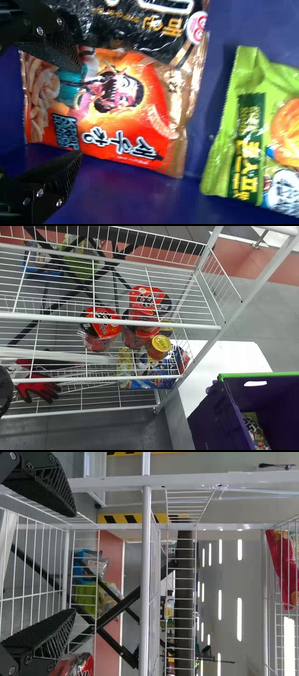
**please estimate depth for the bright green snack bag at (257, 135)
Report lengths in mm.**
181 mm

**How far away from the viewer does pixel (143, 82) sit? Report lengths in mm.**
204 mm

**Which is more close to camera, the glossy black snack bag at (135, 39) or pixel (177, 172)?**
the glossy black snack bag at (135, 39)

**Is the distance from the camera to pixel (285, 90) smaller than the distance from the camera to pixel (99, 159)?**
yes

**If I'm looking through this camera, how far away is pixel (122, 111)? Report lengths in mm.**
216 mm

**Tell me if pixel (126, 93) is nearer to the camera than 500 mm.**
yes

